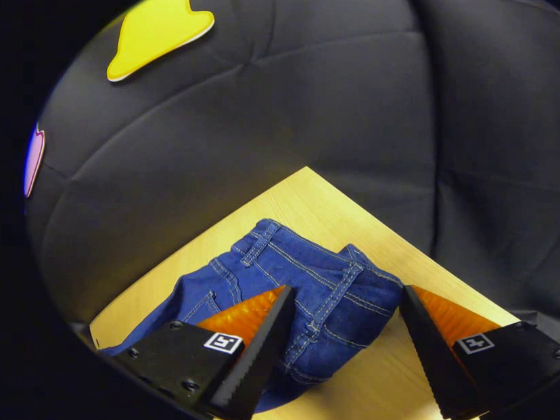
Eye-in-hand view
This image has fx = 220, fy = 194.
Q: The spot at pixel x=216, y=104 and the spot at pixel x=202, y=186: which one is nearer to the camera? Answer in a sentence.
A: It looks like the spot at pixel x=216, y=104 is nearer.
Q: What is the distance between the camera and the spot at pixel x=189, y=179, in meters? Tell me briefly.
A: Roughly 0.314 m from the viewpoint.
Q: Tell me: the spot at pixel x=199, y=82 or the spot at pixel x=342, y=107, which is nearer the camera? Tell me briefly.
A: Closer: the spot at pixel x=199, y=82
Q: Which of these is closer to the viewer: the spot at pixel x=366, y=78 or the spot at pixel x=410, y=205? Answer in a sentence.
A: The spot at pixel x=366, y=78 sits closer.
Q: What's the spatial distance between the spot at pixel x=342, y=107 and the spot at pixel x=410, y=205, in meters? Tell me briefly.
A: About 0.309 m, straight-line.
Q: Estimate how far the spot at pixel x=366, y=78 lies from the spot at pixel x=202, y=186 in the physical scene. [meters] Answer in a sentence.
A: I'd say 0.344 m.
